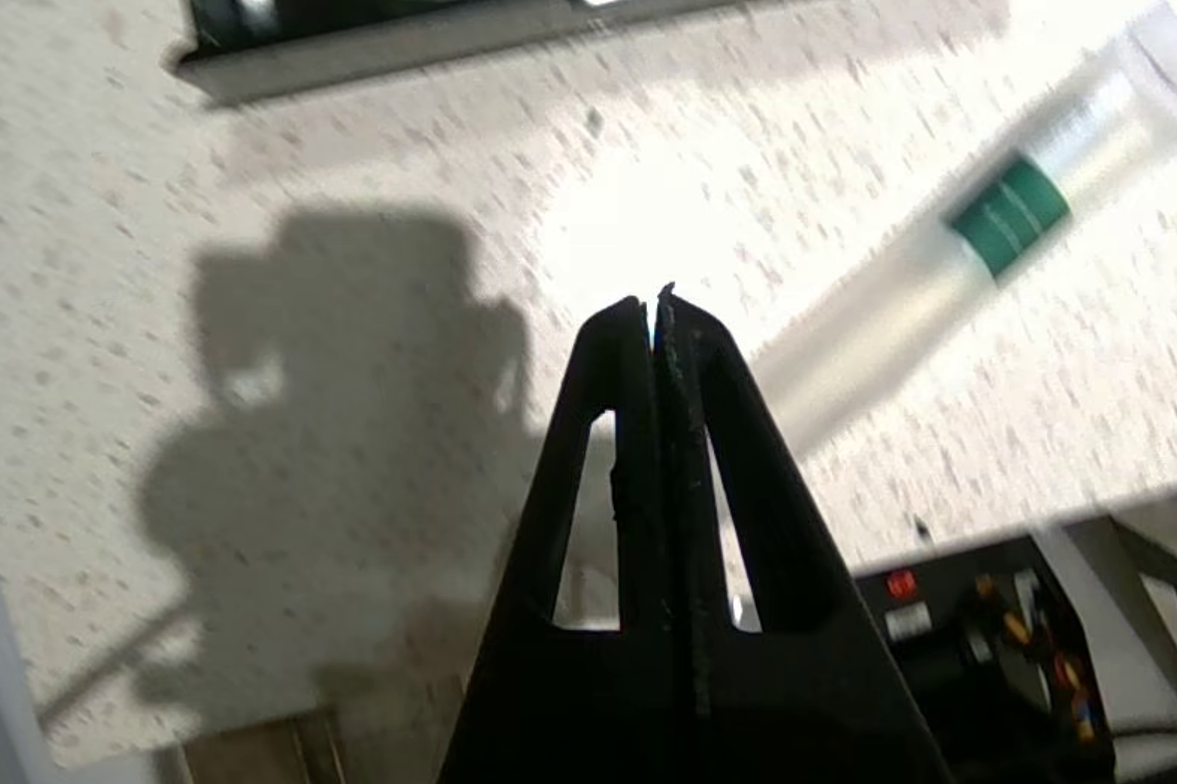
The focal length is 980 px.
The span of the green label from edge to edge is 3 cm.
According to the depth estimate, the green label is 26 cm from the camera.
